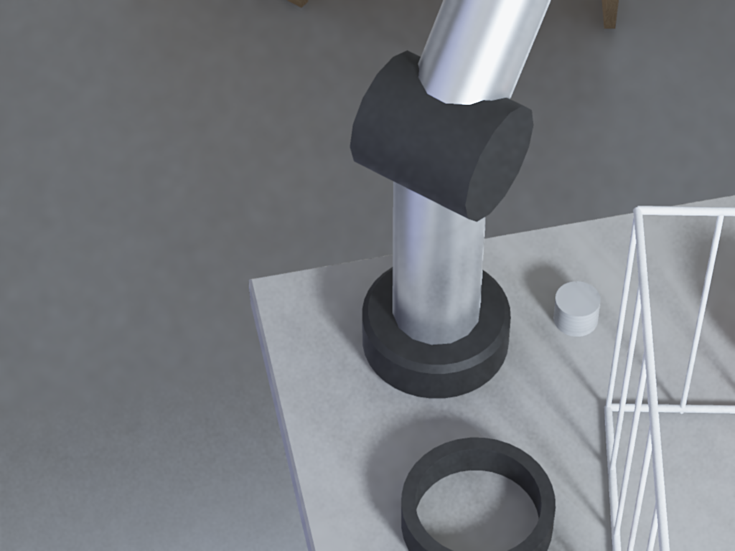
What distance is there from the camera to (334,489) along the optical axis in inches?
48.88

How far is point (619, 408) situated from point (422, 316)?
140 mm

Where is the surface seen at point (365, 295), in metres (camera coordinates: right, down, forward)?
(-0.001, 0.013, 1.298)

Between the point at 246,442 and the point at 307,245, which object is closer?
the point at 246,442

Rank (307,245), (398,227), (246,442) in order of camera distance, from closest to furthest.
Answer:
(398,227) < (246,442) < (307,245)

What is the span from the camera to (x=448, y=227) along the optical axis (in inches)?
46.45

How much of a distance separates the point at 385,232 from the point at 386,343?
40.28 inches

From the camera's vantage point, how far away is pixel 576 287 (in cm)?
131.3

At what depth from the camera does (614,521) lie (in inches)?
47.98

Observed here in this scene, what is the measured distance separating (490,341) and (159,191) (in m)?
1.12

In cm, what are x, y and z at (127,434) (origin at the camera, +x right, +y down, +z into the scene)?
(-25.3, 16.8, 211.5)

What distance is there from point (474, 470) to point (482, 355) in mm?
73

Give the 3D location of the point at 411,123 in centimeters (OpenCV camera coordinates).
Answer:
(2.5, -8.6, 112.6)

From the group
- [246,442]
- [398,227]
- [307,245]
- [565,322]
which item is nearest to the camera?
[398,227]

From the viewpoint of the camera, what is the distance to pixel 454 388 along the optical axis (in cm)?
127.3

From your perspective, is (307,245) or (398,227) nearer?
(398,227)

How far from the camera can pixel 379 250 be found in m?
2.27

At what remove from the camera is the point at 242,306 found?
222.1 cm

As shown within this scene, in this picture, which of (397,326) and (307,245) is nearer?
(397,326)

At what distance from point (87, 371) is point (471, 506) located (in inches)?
39.53

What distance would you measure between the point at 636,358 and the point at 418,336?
5.82 inches

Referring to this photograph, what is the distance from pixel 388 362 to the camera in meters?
1.27

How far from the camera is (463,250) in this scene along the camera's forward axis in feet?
3.94
